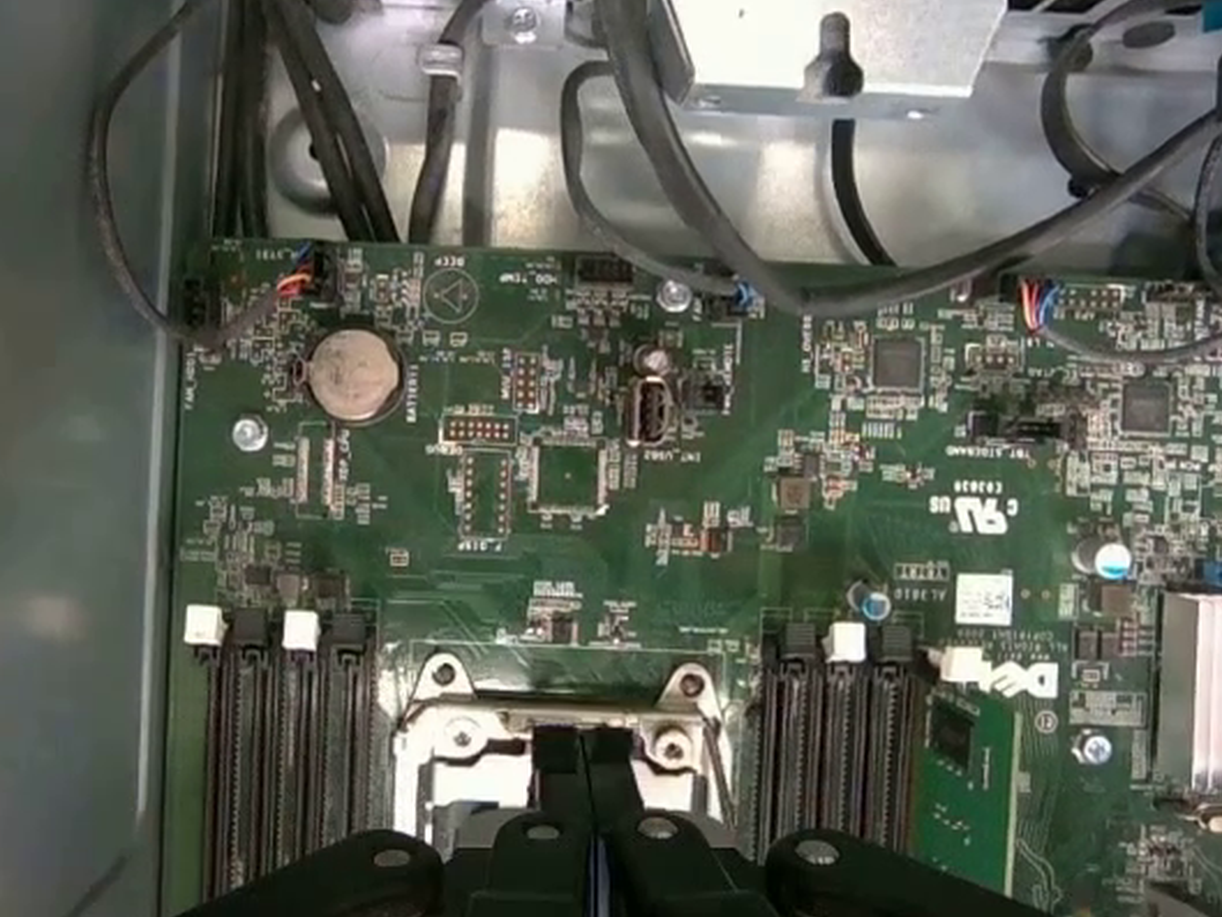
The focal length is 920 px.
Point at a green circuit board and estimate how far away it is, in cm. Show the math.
Pixel: (599, 490)
Edge pixels: (173, 576), (1157, 597)
Apparent size = √((1157 − 173)² + (597 − 576)²) = 984 px
Physical size ≈ 22.4 cm
Distance = focal length × physical size / apparent size = 920 × 22.4 / 984 = 20.9 cm
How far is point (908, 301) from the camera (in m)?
0.208
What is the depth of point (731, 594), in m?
0.207
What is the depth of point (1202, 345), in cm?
20.2
